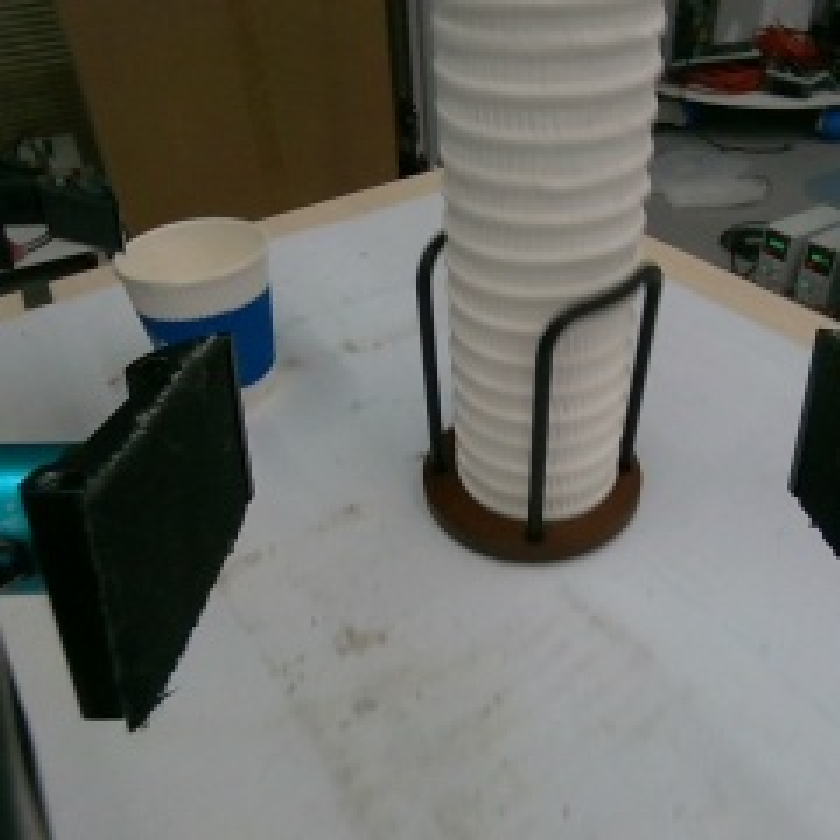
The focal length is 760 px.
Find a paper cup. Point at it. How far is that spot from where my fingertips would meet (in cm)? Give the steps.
Where the fingertips would meet: at (522, 463), depth ≈ 11.2 cm
Paper cup: at (222, 306), depth ≈ 38.8 cm
Ahead = object depth - fingertip depth = 38.8 - 11.2 = 27.6 cm
Right of the fingertips ≈ -13.1 cm
Down from the fingertips ≈ -6.4 cm
Straight-line distance = sqrt(ahead^2 + right^2 + down^2) = sqrt(27.6^2 + (-13.1)^2 + (-6.4)^2) = 31.2 cm
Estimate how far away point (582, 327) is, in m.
0.288
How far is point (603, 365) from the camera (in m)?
0.306
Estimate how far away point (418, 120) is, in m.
2.110
